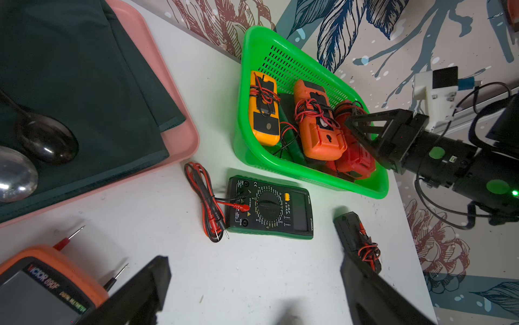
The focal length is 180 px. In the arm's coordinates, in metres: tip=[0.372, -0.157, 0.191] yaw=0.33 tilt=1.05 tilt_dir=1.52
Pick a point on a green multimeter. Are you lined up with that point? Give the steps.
Green multimeter: pixel (269, 206)
Spot straight below the gripper: (179, 258)
Offset right in the image: about 0.119 m
Offset up in the image: about 0.069 m
Image right, in the arm's axes = (cos(yaw), sin(yaw)) = (cos(0.33), sin(0.33)) = (0.946, 0.324)
Image up, in the arm's axes = (-sin(yaw), cos(yaw)) = (-0.324, 0.946)
Move = offset right * image right + offset up * image up = 0.119 * (0.946, 0.324) + 0.069 * (-0.324, 0.946) = (0.090, 0.104) m
New position = tip + move = (0.372, -0.157) + (0.090, 0.104) = (0.462, -0.053) m
Length of the move = sqrt(0.090^2 + 0.104^2) = 0.138 m
Lined up (within 0.02 m)? 0.138 >= 0.02, so no
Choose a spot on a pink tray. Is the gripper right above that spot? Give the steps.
Pink tray: pixel (179, 146)
Spot straight below the gripper: (179, 258)
Offset right in the image: about -0.027 m
Offset up in the image: about 0.140 m
Image right, in the arm's axes = (cos(yaw), sin(yaw)) = (cos(0.33), sin(0.33)) = (0.946, 0.324)
Image up, in the arm's axes = (-sin(yaw), cos(yaw)) = (-0.324, 0.946)
Move = offset right * image right + offset up * image up = -0.027 * (0.946, 0.324) + 0.140 * (-0.324, 0.946) = (-0.071, 0.124) m
New position = tip + move = (0.372, -0.157) + (-0.071, 0.124) = (0.301, -0.033) m
Length of the move = sqrt((-0.071)^2 + 0.124^2) = 0.143 m
Lined up (within 0.02 m)? 0.143 >= 0.02, so no
